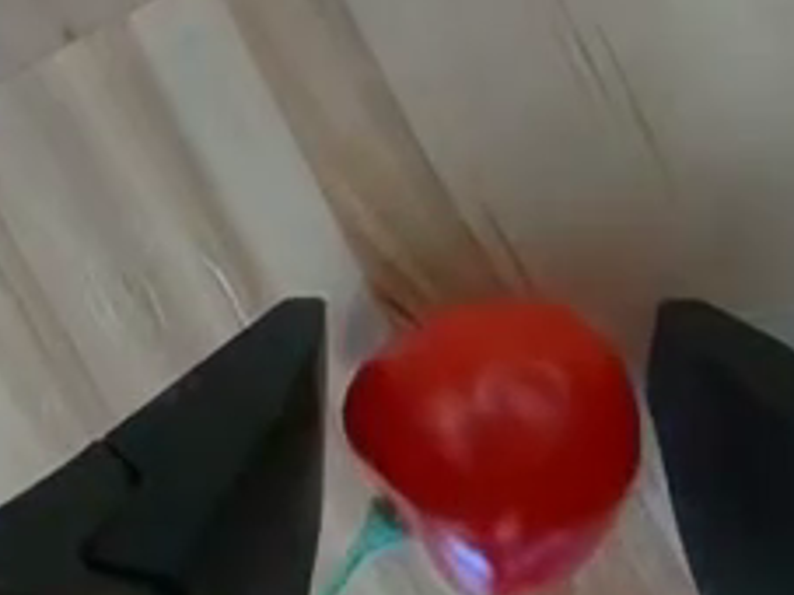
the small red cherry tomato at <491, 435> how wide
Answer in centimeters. 2.3
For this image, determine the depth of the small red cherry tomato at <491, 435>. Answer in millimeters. 93
